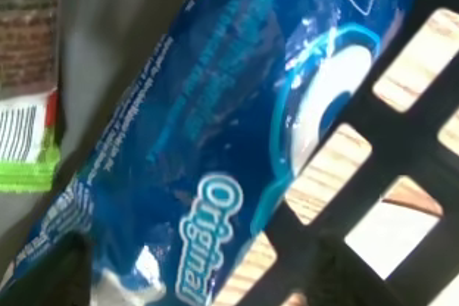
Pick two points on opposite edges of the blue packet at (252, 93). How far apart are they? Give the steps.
Physical size ≈ 3.5 cm
Endpoints: (165, 36), (319, 137)
Size in pixels = sqrt((319 - 165)^2 + (137 - 36)^2) = 184 px
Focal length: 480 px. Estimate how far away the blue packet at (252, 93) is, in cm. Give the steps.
Depth = focal length * physical size / size in pixels = 480 * 3.5 / 184 = 9.1 cm
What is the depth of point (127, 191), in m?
0.101
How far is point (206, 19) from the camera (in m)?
0.087
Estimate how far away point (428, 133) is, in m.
0.099
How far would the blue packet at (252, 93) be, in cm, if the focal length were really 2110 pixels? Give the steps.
Depth = focal length * physical size / size in pixels = 2110 * 3.5 / 184 = 40.1 cm
